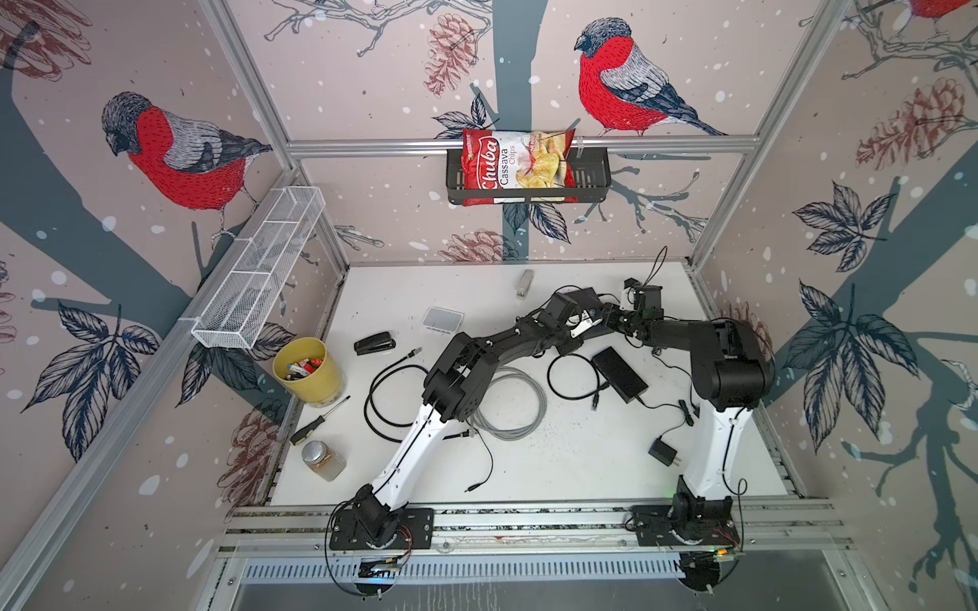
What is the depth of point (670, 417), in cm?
90.2
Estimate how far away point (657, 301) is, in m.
0.863
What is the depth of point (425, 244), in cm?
122.5
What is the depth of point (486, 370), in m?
0.613
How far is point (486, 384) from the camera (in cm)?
62.7
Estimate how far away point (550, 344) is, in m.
0.838
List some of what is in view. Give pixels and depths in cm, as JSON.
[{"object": "grey USB adapter", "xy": [525, 278], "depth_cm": 114.7}]
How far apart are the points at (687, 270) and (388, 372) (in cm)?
101.2
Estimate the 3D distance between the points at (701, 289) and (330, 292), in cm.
122.1
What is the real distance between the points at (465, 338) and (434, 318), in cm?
42.5
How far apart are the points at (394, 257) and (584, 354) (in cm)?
70.7
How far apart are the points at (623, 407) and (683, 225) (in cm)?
62.7
